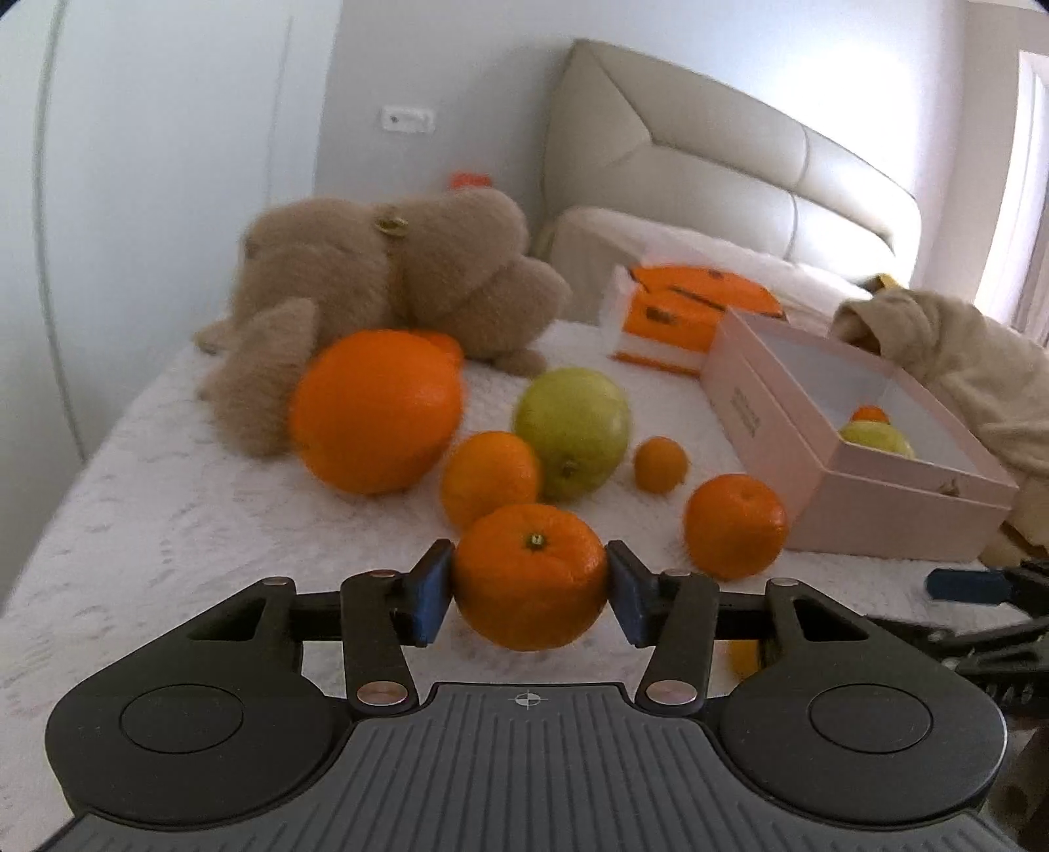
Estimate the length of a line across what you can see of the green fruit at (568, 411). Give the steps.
Real size ≈ 5.9 cm
Opposite edges: (549, 370), (603, 484)
Apparent size = sqrt((603 - 549)^2 + (484 - 370)^2) = 126 px
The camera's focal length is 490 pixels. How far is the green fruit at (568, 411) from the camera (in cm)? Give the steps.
Distance = focal length * real size / apparent size = 490 * 5.9 / 126 = 22.9 cm
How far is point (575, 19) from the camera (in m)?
1.18
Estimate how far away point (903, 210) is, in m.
1.59
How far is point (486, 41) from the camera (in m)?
1.21
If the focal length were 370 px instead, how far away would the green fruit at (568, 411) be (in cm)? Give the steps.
Distance = focal length * real size / apparent size = 370 * 5.9 / 126 = 17.3 cm
